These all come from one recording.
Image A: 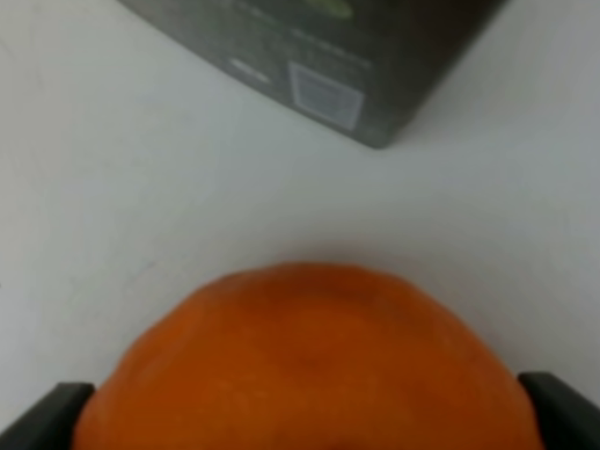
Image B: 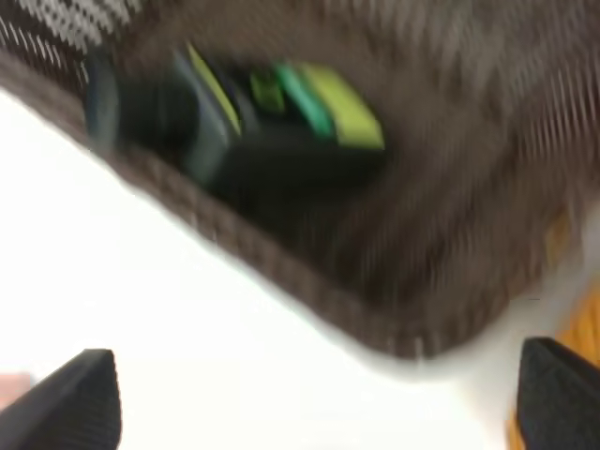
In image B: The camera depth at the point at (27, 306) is 327 millimetres.
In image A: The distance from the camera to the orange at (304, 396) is 83 millimetres.
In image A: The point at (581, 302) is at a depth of 143 millimetres.
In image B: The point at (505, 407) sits 292 millimetres from the camera.
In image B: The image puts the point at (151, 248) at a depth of 332 millimetres.
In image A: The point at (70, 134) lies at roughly 144 millimetres from the camera.
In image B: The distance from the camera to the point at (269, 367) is 309 millimetres.
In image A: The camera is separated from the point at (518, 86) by 146 millimetres.
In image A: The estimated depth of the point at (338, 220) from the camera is 144 millimetres.
